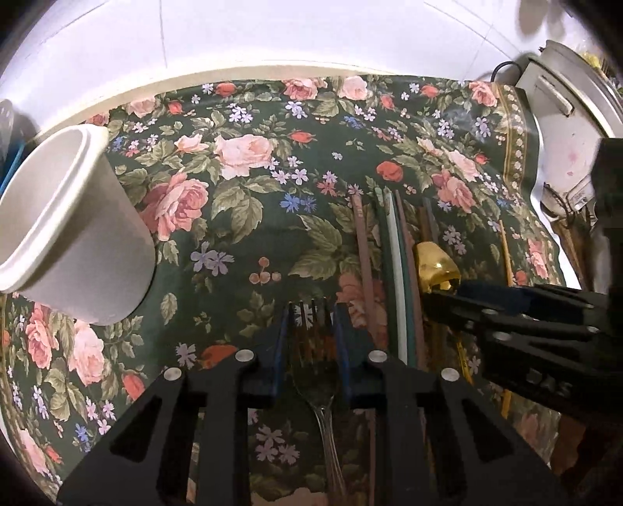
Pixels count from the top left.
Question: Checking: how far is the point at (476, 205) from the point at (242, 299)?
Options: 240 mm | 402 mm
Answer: 240 mm

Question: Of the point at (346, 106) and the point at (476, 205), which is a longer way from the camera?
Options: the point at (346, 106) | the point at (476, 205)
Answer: the point at (346, 106)

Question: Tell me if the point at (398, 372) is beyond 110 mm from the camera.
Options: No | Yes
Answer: No

